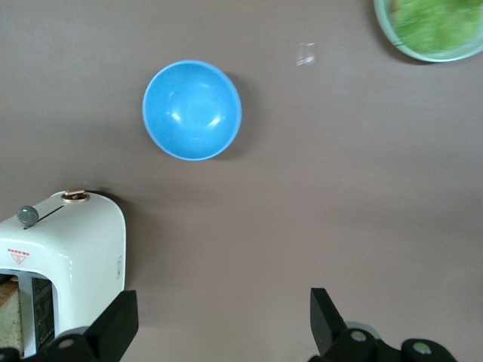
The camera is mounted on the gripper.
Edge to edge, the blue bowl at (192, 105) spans 13.6 centimeters.
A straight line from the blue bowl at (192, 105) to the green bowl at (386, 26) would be 29.4 centimeters long.
